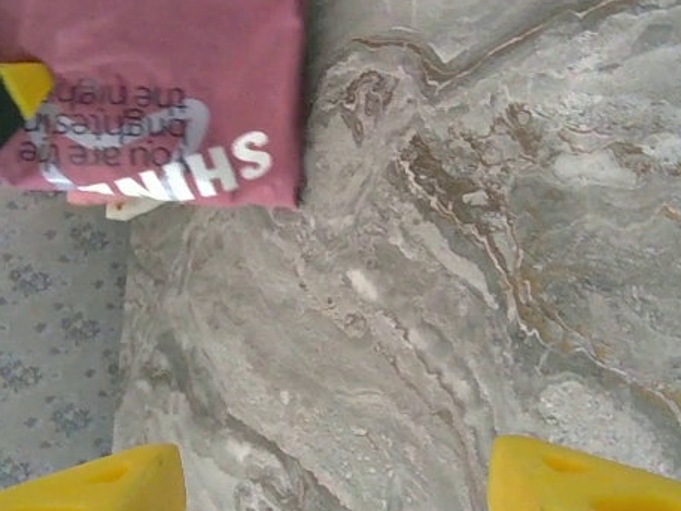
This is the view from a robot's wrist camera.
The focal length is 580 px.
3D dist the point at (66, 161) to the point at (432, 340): 27 centimeters
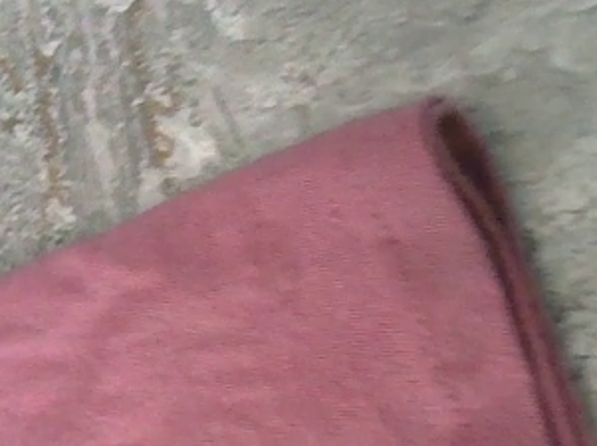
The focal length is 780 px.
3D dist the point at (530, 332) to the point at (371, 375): 3 centimeters
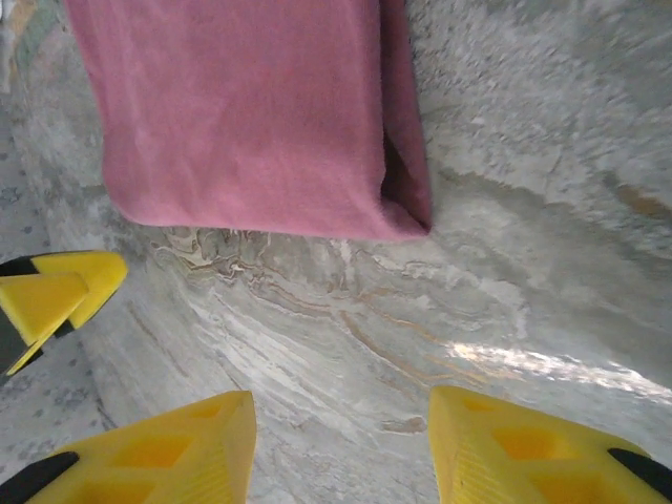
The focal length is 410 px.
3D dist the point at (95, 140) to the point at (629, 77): 36 centimeters
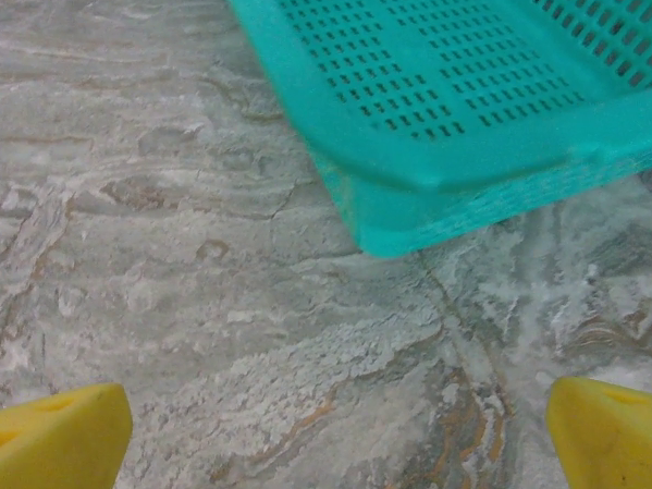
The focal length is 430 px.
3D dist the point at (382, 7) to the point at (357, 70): 8 centimeters
